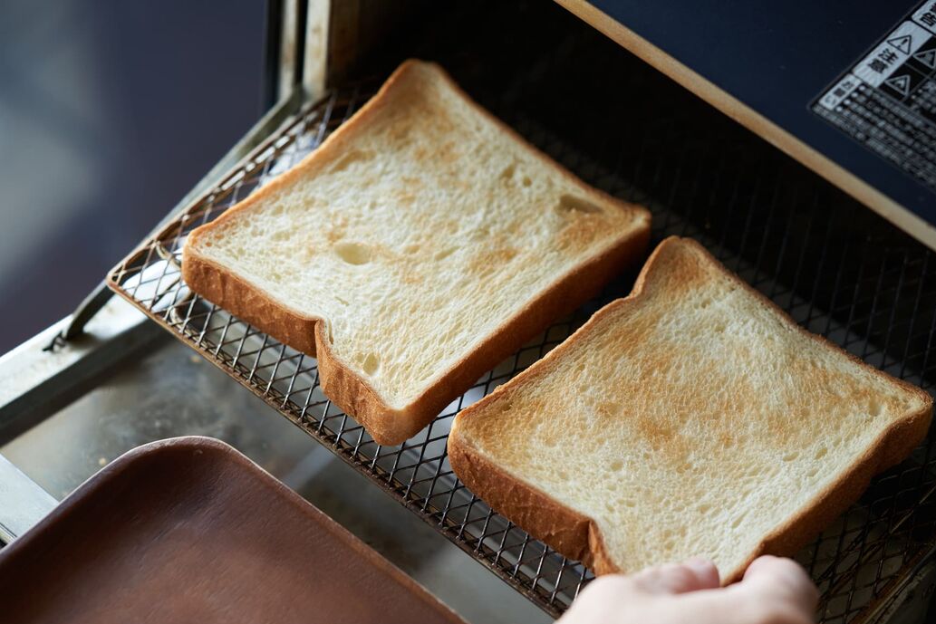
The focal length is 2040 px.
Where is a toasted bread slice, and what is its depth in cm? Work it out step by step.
Location: (686, 426)
Endpoints: (451, 452), (931, 399)
Span in pixels = sqrt((931 - 451)^2 + (452 - 399)^2) = 483 px
Actual span: about 16.0 cm
Distance = focal length * actual span / span in pixels = 2040 * 16.0 / 483 = 67.6 cm
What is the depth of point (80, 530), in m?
0.636
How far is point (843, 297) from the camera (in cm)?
74.7
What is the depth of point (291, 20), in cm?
76.0
